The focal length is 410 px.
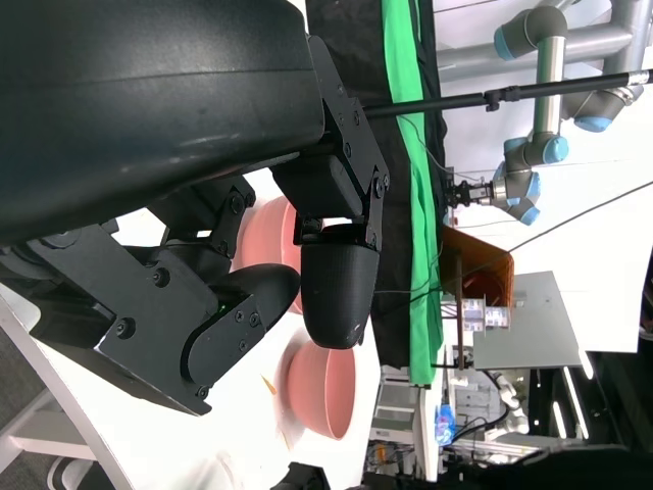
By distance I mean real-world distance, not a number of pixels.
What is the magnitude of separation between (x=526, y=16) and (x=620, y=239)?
1363mm

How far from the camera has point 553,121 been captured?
115.9 centimetres

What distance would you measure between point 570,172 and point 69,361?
7.363 ft

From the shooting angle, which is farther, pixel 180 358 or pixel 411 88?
pixel 411 88

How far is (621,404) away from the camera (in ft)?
12.777

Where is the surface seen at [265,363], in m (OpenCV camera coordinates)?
(-0.067, 0.120, 0.408)

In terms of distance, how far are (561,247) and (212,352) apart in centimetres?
240.1

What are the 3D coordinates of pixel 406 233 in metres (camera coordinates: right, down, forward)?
(0.178, -0.028, 0.965)

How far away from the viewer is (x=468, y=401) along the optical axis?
3938 millimetres

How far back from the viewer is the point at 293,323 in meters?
0.480

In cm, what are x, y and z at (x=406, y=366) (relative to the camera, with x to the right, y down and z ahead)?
(21.6, 35.3, 117.0)

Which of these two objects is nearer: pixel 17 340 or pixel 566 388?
pixel 17 340

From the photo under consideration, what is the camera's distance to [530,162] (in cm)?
122.3

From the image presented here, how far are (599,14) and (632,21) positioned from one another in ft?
0.578

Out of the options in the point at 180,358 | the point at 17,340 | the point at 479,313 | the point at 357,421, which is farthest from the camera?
the point at 479,313

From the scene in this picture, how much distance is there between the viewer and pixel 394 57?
2.729 ft

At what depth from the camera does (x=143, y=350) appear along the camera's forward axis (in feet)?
0.268

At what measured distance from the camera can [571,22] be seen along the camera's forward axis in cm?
152.8

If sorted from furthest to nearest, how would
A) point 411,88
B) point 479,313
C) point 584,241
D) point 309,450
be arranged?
point 584,241 > point 479,313 > point 411,88 > point 309,450

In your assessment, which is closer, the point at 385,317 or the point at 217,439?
the point at 217,439

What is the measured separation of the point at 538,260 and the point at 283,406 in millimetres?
2139

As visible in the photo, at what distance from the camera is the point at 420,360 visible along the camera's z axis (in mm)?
1118

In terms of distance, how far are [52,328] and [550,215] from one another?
2.356m
